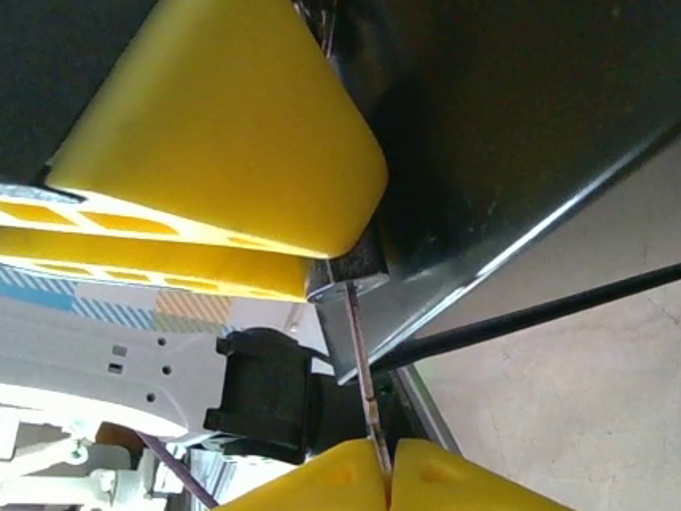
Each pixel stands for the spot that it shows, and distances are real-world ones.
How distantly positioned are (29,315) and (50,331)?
0.046 feet

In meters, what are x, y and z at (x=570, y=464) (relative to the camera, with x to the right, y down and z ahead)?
(0.113, 0.102, 0.302)

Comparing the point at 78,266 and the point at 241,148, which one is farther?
the point at 78,266

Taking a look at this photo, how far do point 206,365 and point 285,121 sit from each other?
1.161ft

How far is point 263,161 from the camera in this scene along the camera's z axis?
71 mm

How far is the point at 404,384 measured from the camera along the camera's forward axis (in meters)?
0.472

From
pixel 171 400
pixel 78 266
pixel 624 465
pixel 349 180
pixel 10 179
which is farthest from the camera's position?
pixel 171 400

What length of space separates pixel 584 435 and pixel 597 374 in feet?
0.098

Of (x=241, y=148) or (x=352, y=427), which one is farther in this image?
(x=352, y=427)

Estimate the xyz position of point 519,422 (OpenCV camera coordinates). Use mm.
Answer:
(100, 93, 345)

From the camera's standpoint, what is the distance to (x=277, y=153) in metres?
0.072

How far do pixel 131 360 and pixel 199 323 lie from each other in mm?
385

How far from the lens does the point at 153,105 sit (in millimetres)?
61

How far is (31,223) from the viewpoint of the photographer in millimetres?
80

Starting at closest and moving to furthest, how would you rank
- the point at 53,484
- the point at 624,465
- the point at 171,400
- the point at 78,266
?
1. the point at 78,266
2. the point at 624,465
3. the point at 171,400
4. the point at 53,484

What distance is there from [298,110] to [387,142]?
2.8 cm

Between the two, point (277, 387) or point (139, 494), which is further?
point (139, 494)

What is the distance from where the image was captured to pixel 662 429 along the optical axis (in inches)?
10.15

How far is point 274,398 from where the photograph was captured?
418 millimetres

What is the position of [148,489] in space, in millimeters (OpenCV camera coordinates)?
(-379, 464, 1271)

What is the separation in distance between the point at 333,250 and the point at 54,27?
1.53 inches

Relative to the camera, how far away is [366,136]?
0.080 m

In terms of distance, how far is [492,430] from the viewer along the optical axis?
1.203ft
